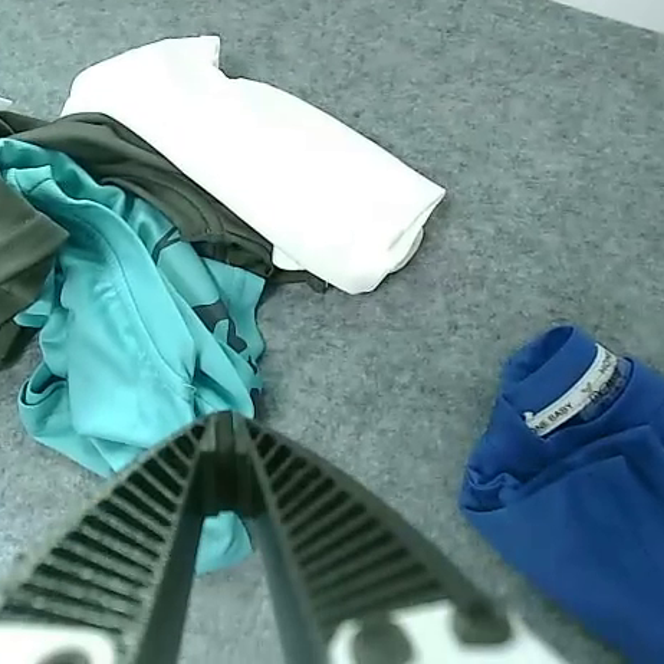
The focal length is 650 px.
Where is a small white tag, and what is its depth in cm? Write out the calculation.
Location: (582, 394)
Opposite edges: (534, 430), (613, 355)
Span in pixels = sqrt((613 - 534)^2 + (430 - 355)^2) = 109 px
Actual span: about 5.3 cm
Distance from the camera = focal length * actual span / span in pixels = 650 * 5.3 / 109 = 31.6 cm
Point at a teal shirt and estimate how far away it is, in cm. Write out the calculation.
Location: (151, 339)
Opposite edges: (24, 310), (261, 285)
Span in pixels = sqrt((261 - 24)^2 + (310 - 285)^2) = 238 px
Actual span: about 12.4 cm
Distance from the camera = focal length * actual span / span in pixels = 650 * 12.4 / 238 = 33.9 cm
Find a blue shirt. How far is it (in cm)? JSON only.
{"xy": [608, 506], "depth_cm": 29.9}
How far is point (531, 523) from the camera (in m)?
0.30
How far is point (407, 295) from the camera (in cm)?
36.1
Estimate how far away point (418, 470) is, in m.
0.33
